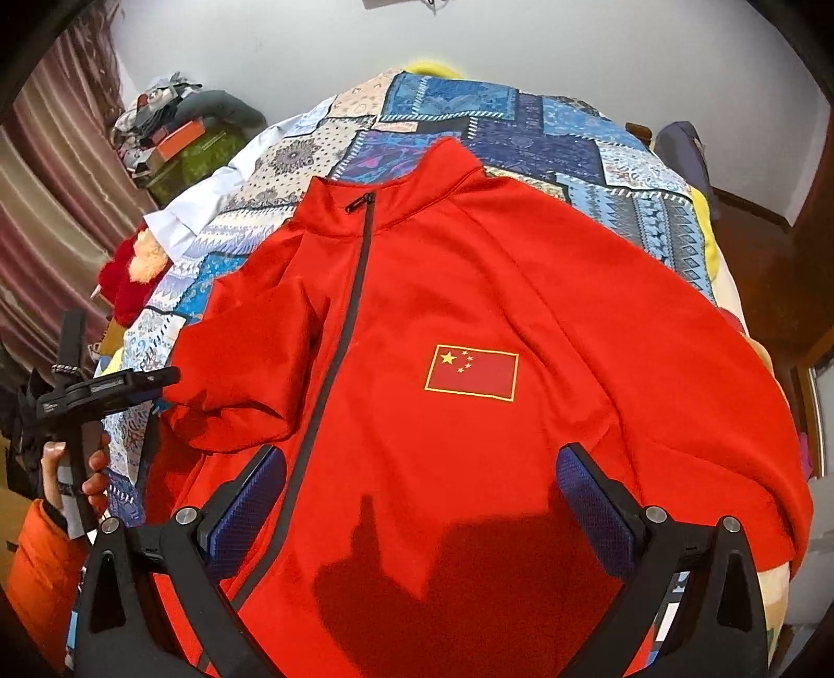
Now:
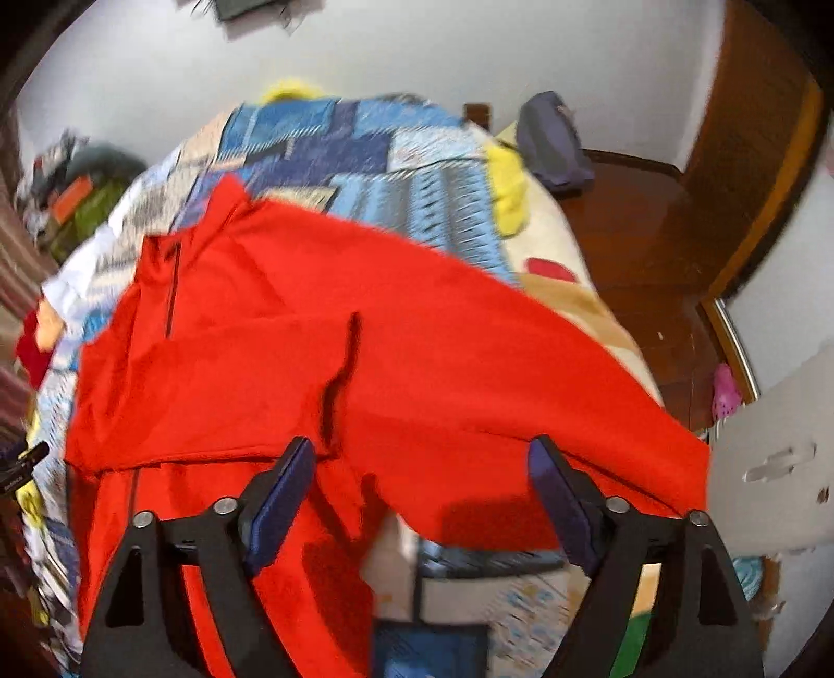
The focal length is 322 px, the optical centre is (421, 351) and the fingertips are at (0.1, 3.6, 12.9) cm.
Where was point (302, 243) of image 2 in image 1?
[559, 236]
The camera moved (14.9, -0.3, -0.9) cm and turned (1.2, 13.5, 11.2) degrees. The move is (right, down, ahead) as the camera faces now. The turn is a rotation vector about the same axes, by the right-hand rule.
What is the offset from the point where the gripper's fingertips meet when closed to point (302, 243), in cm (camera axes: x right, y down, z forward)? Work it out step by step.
In image 1: (559, 236)
Lens distortion: too large to triangulate
Estimated depth: about 26.4 cm
Right of the camera: about -10.8 cm
Down from the camera: about -9.7 cm
From the fingertips = (right, down, depth) - fingertips = (-10.8, -9.7, 26.4) - (0.1, 3.6, 12.9) = (-10.9, -13.3, 13.5) cm
Between the fingers? no
